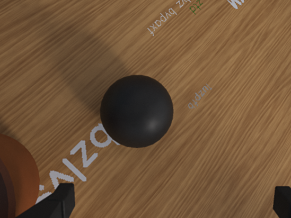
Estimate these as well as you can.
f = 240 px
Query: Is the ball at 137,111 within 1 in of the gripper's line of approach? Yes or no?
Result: no
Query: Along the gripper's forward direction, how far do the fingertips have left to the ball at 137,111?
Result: 4.5 cm
